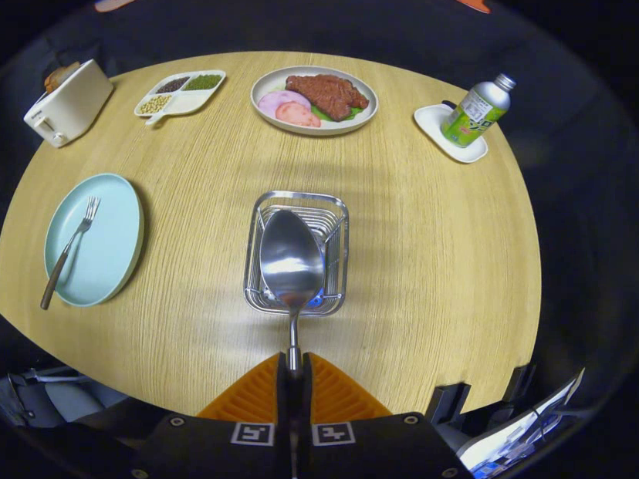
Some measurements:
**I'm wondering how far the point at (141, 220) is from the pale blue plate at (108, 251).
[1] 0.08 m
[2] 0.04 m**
1

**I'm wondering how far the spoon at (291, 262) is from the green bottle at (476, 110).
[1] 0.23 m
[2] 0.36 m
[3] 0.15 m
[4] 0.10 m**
2

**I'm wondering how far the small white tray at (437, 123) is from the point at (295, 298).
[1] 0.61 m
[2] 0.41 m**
2

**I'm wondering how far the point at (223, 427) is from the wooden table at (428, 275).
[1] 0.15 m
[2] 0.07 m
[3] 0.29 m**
3

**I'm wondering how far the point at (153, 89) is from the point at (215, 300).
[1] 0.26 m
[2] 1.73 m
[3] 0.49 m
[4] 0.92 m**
3

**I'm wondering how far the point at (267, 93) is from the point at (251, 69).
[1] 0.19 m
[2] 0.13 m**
2

